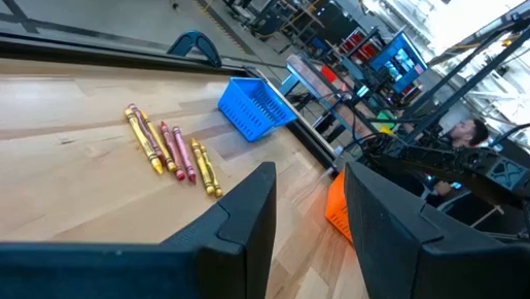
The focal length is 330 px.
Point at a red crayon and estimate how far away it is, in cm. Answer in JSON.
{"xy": [175, 129], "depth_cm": 42.1}
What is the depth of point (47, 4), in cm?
201.7
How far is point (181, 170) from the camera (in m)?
0.376
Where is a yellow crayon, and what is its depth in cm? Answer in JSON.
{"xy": [130, 113], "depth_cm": 38.0}
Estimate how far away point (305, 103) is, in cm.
204.7
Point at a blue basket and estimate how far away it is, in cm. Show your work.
Location: (251, 104)
Endpoints: (229, 81), (274, 130)
Apparent span = √((274 − 229)² + (130 − 81)²) = 67 px
Actual span ≈ 10.9 cm
Distance from the camera = focal length × actual span ÷ apparent span = 330 × 10.9 ÷ 67 = 53.7 cm
